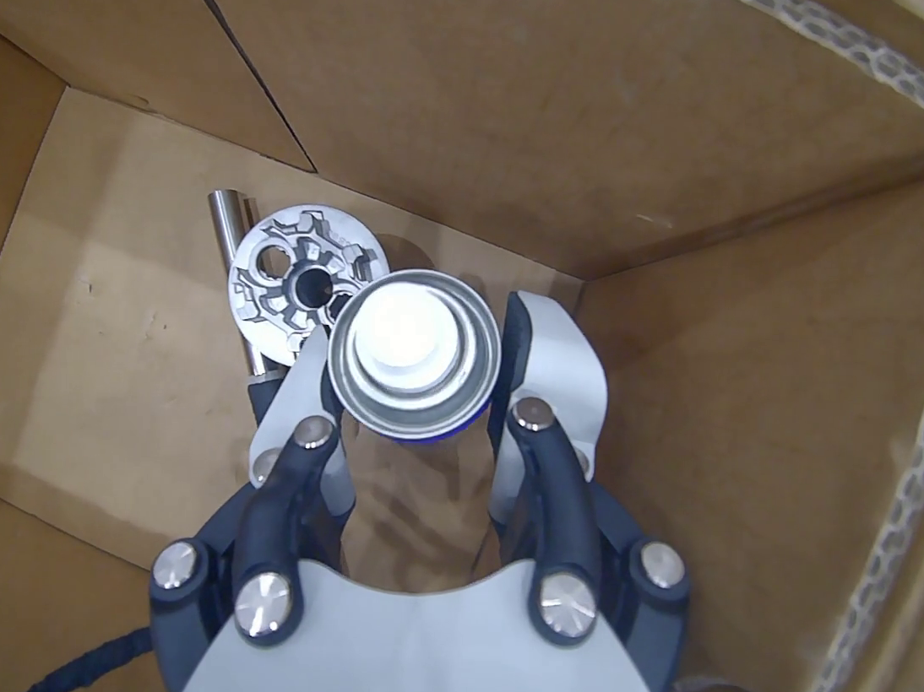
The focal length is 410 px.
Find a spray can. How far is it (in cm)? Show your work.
Location: (415, 346)
Endpoints: (387, 435), (441, 273)
Size in pixels = √((441 - 387)² + (435 - 273)²) = 171 px
True size ≈ 4.0 cm
Distance = focal length · true size / size in pixels = 410 · 4.0 / 171 = 9.6 cm
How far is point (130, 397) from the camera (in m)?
0.20
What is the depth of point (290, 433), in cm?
9.2
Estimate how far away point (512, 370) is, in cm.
10.2
